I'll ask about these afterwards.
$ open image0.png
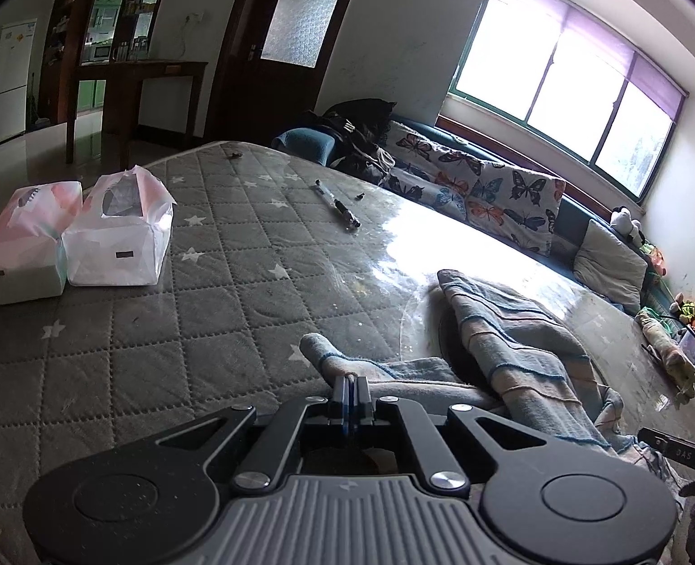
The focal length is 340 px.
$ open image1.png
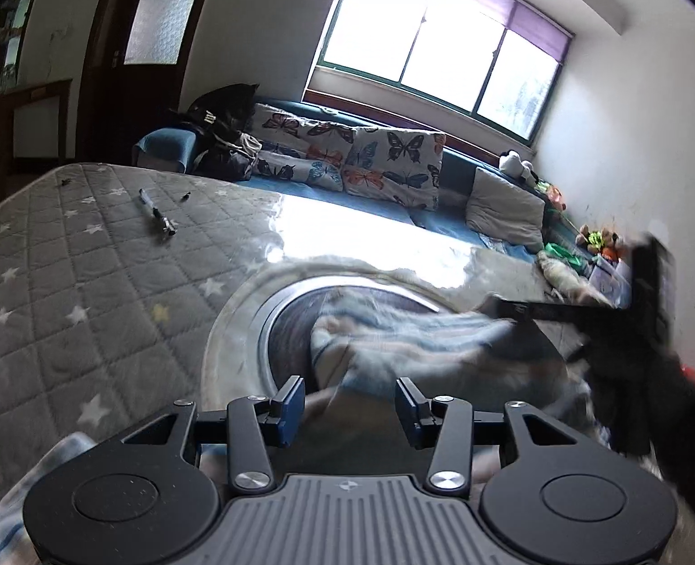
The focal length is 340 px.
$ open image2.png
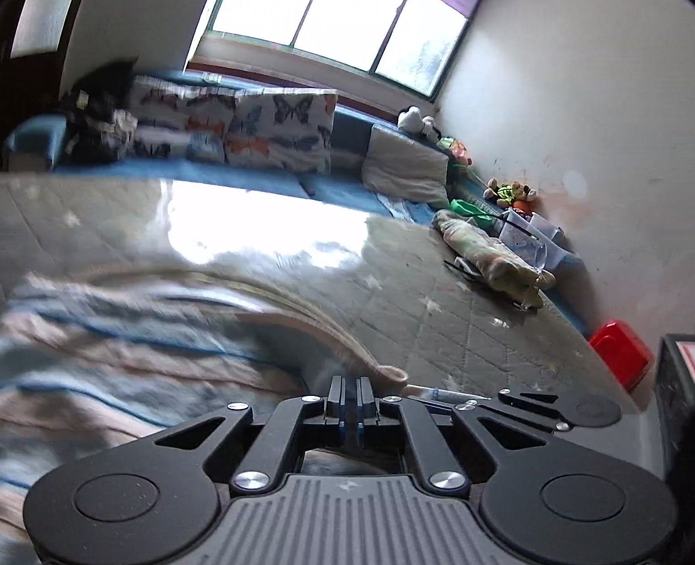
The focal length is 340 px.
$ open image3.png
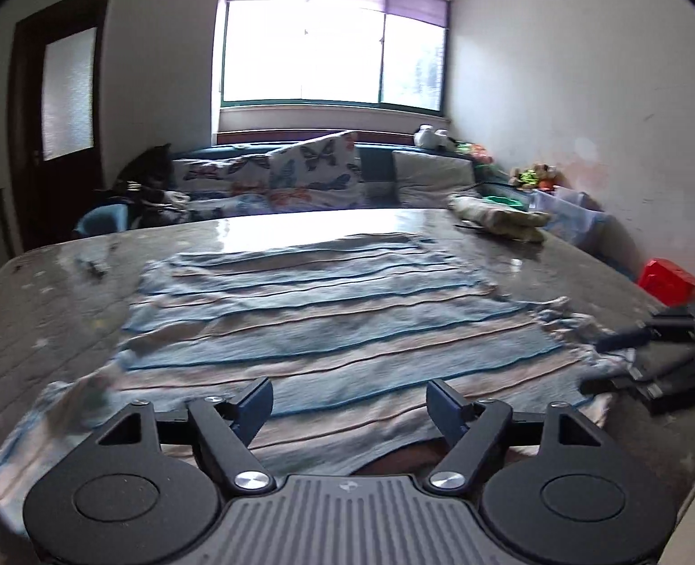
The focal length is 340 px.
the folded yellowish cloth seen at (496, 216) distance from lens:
0.57 metres
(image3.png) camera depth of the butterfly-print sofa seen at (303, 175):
1.90 metres
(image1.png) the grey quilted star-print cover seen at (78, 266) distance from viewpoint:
0.26 metres
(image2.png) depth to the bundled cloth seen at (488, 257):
0.46 metres
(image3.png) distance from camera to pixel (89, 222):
1.11 metres
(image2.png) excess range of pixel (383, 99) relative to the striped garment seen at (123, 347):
2.30 metres
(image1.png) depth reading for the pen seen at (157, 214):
0.36 metres
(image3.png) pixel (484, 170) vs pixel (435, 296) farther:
pixel (484, 170)
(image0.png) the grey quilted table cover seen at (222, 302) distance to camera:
0.26 metres
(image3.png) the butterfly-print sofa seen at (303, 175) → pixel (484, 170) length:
1.37 metres
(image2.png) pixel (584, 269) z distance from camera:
1.53 metres
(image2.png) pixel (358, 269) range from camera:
0.37 metres
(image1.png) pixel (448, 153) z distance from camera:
1.93 metres
